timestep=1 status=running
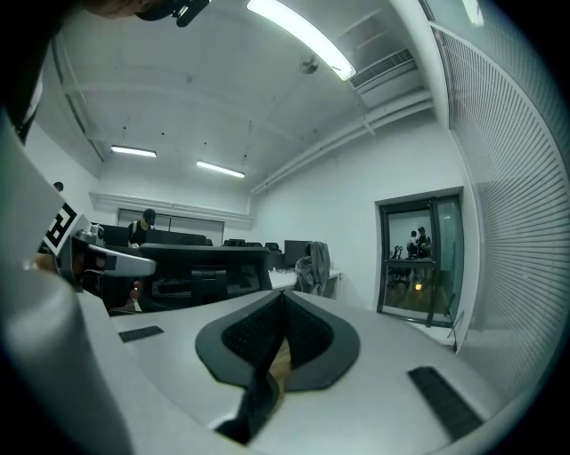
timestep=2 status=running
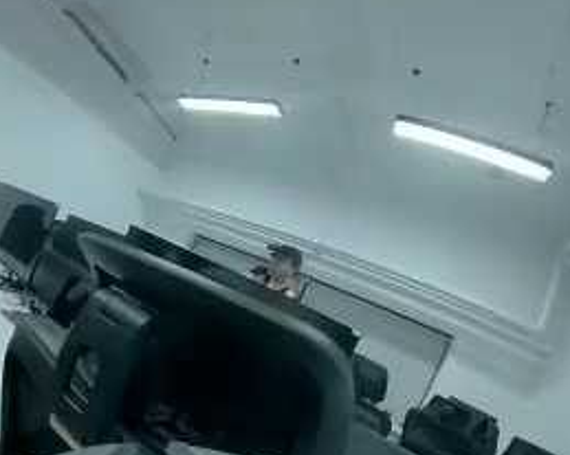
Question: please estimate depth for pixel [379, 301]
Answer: 3.87 m or so.

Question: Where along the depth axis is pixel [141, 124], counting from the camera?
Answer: It's 4.35 m away.

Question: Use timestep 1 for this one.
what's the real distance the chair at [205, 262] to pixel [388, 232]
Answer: The distance is about 2.36 m.

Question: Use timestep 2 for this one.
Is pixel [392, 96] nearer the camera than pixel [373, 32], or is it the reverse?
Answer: The closer one is pixel [373, 32].

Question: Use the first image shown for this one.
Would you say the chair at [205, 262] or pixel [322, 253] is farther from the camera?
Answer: Farther: pixel [322, 253]

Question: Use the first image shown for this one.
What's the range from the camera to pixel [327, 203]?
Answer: It's roughly 2.44 m from the lens.

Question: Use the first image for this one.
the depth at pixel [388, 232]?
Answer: The depth is 1.82 m.

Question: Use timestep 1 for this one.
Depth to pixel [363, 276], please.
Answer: That's 1.80 m.

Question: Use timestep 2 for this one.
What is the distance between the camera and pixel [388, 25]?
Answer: Pixel [388, 25] sits about 2.53 m away.

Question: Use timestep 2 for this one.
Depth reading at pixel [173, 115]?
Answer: Pixel [173, 115] sits about 4.79 m away.

